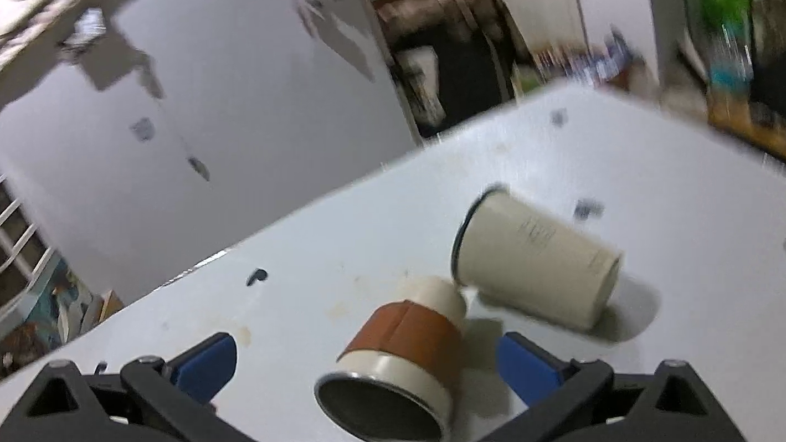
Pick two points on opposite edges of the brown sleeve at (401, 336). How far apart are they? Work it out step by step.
True size ~ 6.4 cm
Edge pixels: (364, 325), (461, 356)
Size in the image = sqrt((461 - 364)**2 + (356 - 325)**2) = 102 px
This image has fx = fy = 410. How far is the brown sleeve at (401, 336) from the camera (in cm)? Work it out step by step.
Depth = focal length * true size / size in the image = 410 * 6.4 / 102 = 25.7 cm
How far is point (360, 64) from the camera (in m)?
1.052
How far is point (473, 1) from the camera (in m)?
1.100
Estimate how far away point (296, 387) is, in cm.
32.2
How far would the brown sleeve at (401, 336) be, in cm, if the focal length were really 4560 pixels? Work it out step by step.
Depth = focal length * true size / size in the image = 4560 * 6.4 / 102 = 286.1 cm
